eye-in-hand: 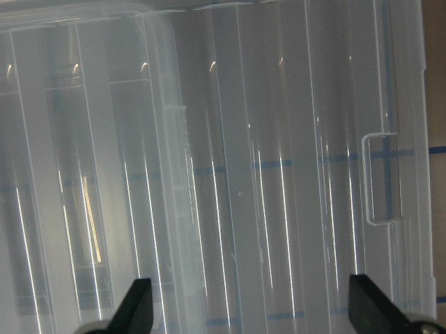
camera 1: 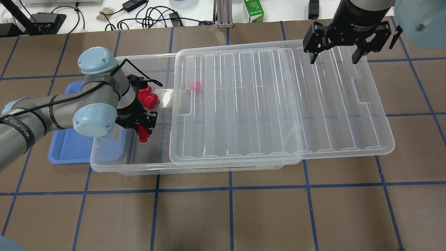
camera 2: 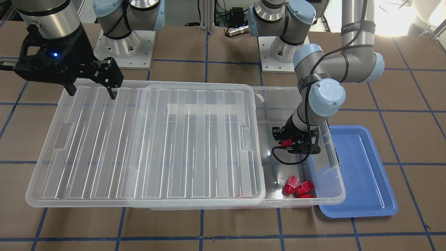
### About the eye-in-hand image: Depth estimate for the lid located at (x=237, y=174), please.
48.5 centimetres

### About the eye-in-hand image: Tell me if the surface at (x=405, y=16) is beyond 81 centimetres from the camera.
no

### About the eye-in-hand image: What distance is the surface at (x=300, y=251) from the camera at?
49.8 centimetres

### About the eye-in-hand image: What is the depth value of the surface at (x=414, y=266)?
50.3 centimetres

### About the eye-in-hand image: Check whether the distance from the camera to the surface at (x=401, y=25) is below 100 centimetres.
yes

